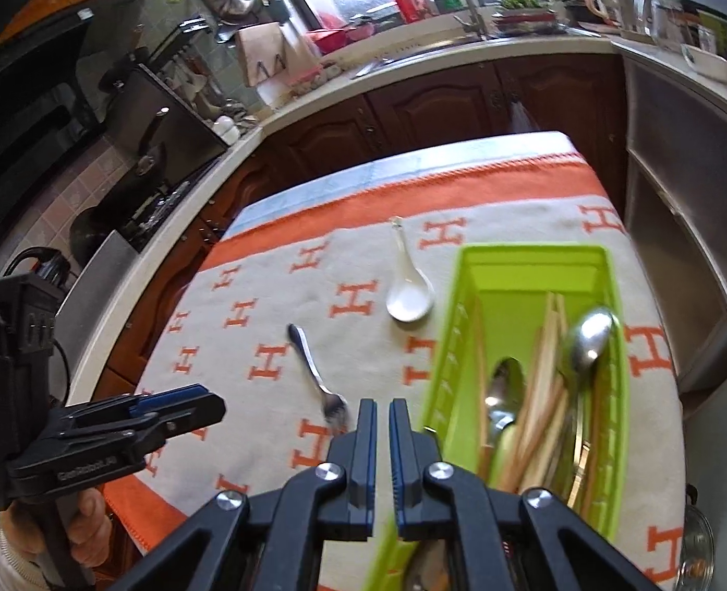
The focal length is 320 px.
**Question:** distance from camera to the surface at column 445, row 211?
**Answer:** Roughly 35.1 centimetres from the viewpoint.

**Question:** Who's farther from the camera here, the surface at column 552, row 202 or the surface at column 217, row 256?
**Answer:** The surface at column 217, row 256 is further.

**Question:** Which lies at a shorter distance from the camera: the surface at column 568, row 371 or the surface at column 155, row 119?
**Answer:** Pretty sure it's the surface at column 568, row 371.

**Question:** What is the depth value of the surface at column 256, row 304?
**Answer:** 39.4 centimetres, roughly.

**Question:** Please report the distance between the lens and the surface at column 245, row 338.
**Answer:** Roughly 36.1 centimetres from the viewpoint.

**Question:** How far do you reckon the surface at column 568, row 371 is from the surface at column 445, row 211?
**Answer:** About 23.8 centimetres, straight-line.

